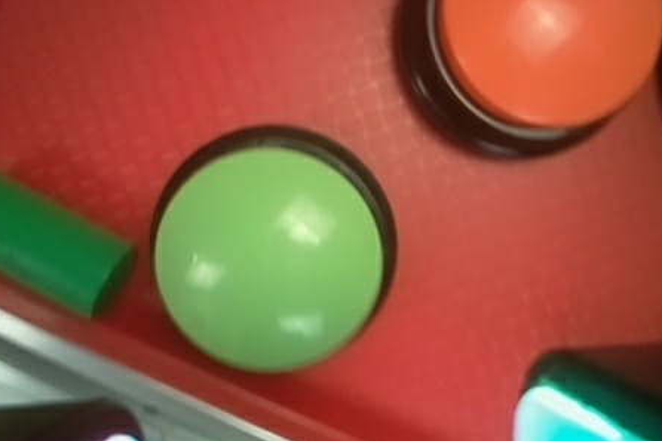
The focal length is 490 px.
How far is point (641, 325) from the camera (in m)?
0.195
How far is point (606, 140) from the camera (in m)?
0.183
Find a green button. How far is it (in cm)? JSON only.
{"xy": [269, 250], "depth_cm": 14.6}
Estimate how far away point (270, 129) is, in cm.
16.0
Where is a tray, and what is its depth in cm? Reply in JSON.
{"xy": [104, 30], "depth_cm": 16.7}
